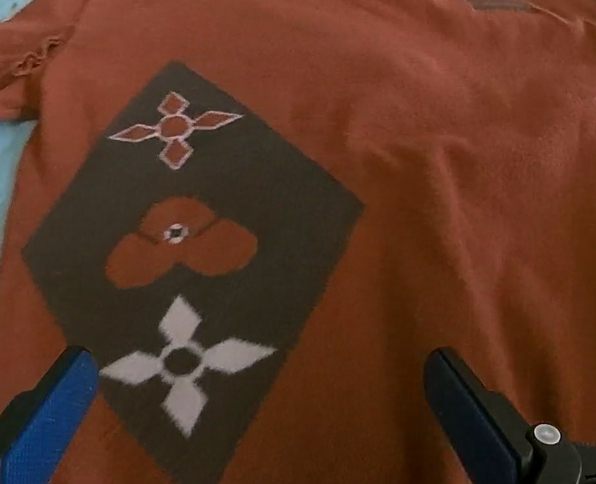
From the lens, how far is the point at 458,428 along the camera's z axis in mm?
92

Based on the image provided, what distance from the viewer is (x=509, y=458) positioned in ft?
0.217

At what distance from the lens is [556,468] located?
0.188 feet

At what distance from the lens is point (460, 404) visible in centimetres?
9.3

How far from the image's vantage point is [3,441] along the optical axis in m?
0.059

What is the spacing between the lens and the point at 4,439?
2.35 inches

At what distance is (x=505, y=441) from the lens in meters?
0.071
